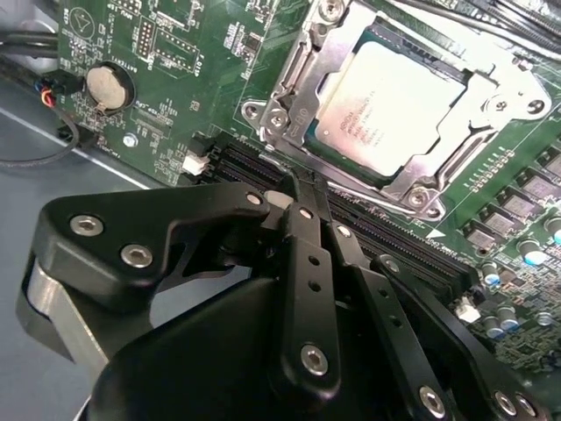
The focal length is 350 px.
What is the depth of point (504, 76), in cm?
12.1
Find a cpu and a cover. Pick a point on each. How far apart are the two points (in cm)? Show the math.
Cpu: pixel (386, 109), depth ≈ 13.2 cm
Cover: pixel (478, 105), depth ≈ 12.4 cm
Difference across the image ≈ 3.1 cm
Depth difference = 13.2 − 12.4 = 0.8 cm
Distance = √(difference across the image² + depth difference²) = √(3.1² + 0.8²) = 3.2 cm
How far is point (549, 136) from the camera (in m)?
0.129
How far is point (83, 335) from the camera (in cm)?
6.4
